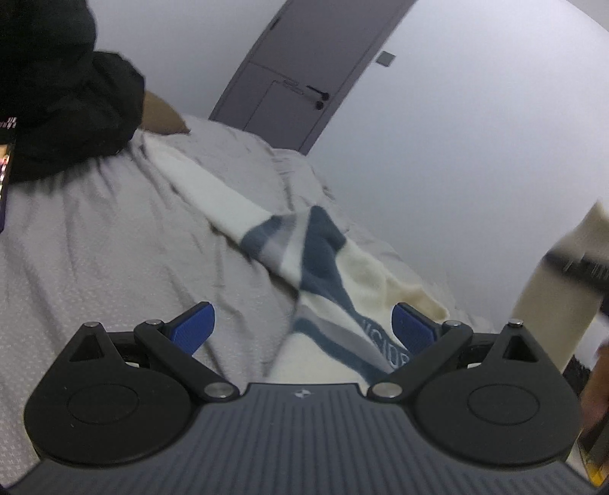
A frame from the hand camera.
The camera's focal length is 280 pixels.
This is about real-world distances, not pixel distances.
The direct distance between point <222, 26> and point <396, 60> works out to 1.2 m.
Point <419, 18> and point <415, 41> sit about 0.2 m from each other.
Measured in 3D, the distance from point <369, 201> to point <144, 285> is 1.3 m.
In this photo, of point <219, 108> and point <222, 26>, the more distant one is point <219, 108>.
